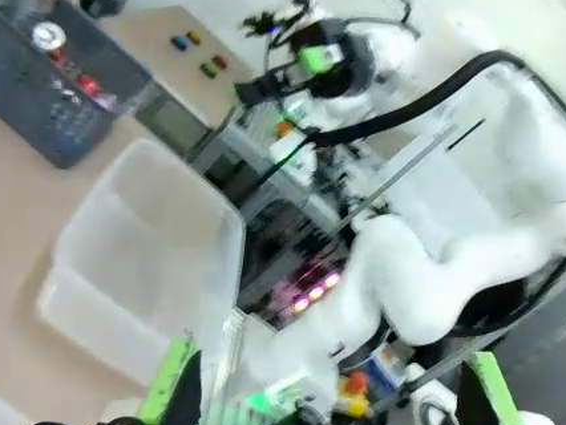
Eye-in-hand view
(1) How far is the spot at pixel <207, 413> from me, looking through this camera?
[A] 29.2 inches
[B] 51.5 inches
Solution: [A] 29.2 inches
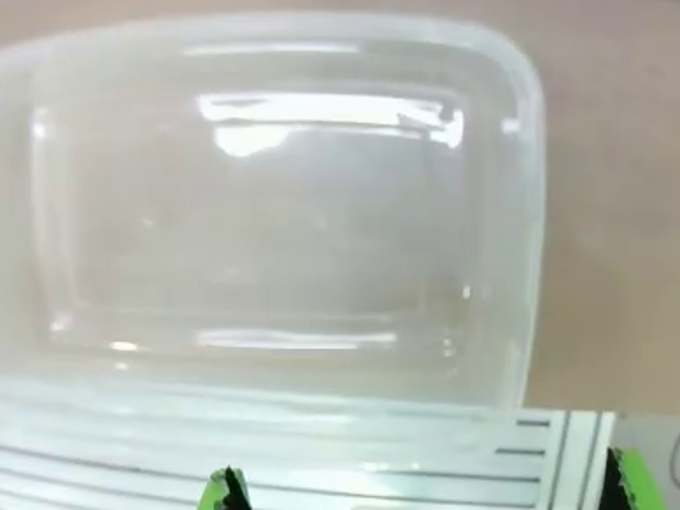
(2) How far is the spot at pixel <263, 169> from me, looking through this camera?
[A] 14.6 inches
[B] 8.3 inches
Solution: [A] 14.6 inches
